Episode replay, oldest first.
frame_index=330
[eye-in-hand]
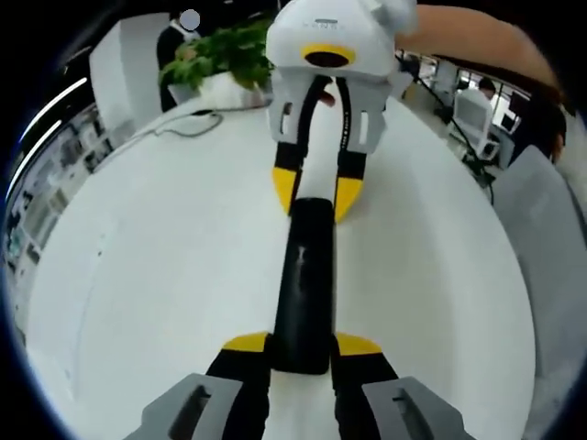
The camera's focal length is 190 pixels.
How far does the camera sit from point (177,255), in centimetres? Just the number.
16
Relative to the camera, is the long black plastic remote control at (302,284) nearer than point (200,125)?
yes
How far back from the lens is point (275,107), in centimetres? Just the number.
12
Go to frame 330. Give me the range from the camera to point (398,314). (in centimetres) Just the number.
13
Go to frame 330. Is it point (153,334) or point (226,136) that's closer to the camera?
point (153,334)
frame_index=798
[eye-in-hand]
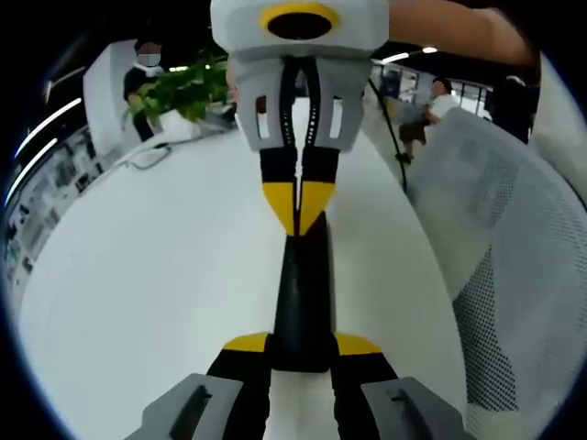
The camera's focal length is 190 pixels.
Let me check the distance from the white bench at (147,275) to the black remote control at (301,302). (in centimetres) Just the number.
17
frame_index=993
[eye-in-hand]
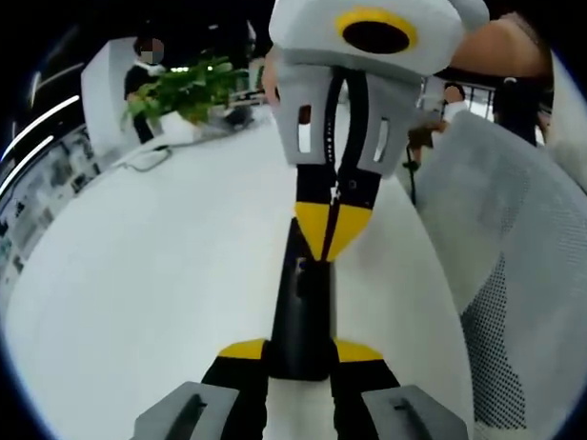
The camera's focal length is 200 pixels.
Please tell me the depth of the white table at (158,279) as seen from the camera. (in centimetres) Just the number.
16
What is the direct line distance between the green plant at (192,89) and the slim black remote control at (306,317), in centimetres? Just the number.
61
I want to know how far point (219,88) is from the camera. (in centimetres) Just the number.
49
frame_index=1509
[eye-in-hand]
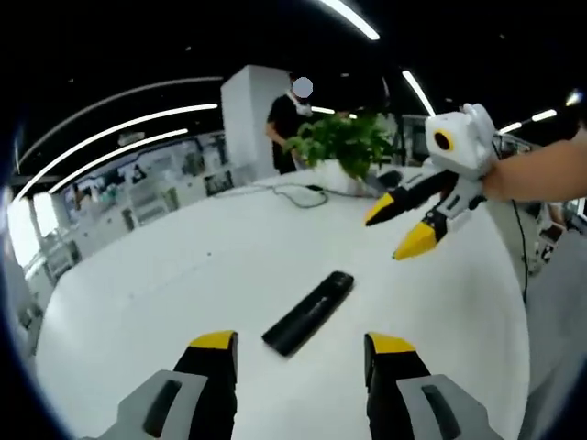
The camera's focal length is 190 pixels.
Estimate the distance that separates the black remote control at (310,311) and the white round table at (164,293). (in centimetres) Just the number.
26
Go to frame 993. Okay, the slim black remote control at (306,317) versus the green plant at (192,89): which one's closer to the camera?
slim black remote control
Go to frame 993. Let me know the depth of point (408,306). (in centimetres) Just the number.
13
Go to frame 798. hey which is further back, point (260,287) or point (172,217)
point (172,217)
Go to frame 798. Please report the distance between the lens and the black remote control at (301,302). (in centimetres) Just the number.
13
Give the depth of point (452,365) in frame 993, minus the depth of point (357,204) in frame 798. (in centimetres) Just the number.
-15
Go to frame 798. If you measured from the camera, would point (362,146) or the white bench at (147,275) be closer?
white bench at (147,275)
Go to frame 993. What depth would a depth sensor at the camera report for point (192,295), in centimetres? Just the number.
15
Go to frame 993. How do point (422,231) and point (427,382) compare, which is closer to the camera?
point (427,382)
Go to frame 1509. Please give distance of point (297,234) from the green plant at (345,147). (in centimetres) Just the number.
34
